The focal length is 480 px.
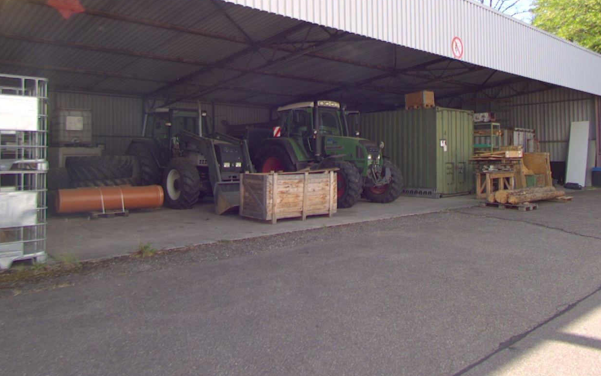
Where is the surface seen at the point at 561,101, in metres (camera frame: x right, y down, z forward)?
(12.31, -3.92, 22.85)

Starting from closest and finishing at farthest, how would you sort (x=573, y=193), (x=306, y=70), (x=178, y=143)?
(x=178, y=143), (x=573, y=193), (x=306, y=70)

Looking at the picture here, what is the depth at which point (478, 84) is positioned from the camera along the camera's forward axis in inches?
996

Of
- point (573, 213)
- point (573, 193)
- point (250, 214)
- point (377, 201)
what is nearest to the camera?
point (250, 214)

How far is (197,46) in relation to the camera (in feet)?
51.8

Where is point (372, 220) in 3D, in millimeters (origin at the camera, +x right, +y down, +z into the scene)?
(1486, 639, 10180)

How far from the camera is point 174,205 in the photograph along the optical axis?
1223 centimetres

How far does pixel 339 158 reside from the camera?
12.9 m

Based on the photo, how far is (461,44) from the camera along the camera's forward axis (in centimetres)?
1284

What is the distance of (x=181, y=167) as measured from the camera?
12.0 metres

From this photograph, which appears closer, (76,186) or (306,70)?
(76,186)

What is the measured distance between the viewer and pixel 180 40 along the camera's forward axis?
49.3ft

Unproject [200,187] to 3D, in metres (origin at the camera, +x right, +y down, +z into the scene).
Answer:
(-2.65, -0.02, 12.69)

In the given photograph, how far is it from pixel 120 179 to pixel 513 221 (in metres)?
9.26

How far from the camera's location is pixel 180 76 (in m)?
19.3

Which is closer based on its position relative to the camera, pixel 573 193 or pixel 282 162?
pixel 282 162

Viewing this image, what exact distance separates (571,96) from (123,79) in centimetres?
2018

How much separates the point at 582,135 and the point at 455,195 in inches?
401

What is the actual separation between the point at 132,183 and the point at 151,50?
542cm

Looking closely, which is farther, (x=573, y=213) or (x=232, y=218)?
(x=573, y=213)

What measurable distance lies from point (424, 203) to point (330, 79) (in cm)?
992

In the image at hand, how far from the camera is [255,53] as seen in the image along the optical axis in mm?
16935

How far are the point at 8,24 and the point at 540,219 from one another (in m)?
14.1
